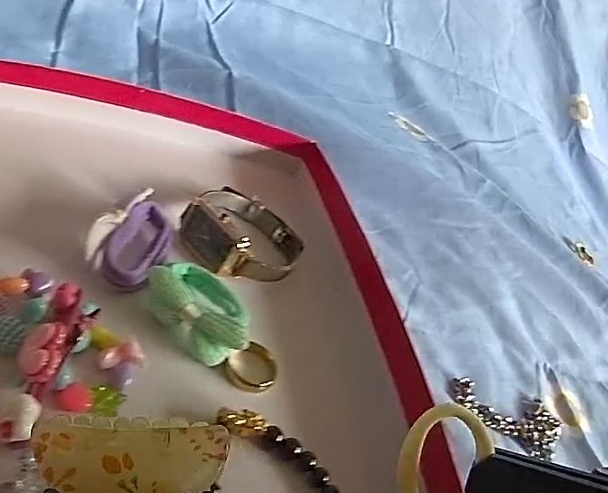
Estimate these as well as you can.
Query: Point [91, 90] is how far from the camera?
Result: About 11 in
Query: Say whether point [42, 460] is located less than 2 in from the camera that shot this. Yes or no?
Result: No
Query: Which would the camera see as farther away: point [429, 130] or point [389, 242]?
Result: Point [429, 130]
